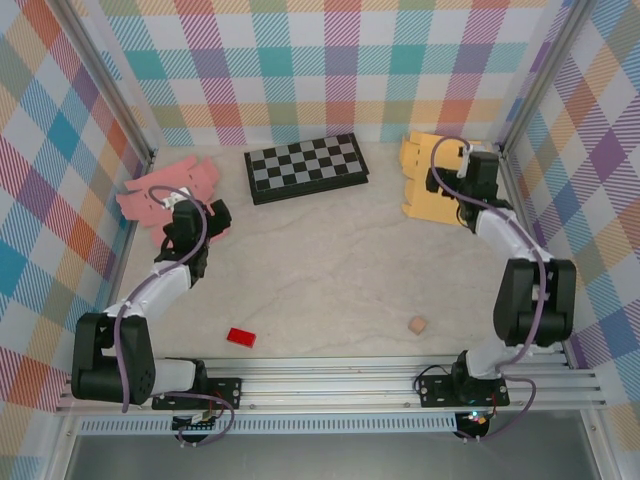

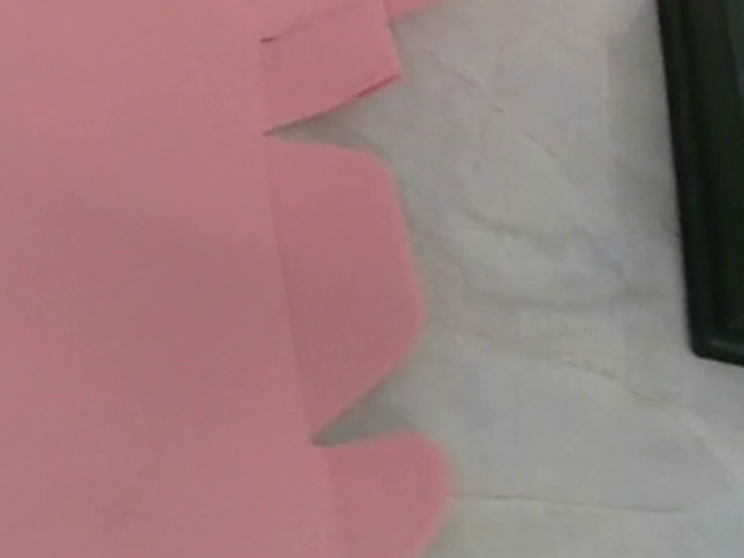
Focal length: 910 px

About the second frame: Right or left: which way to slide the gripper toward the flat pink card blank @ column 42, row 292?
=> left
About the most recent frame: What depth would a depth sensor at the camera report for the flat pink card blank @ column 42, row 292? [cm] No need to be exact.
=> roughly 25 centimetres
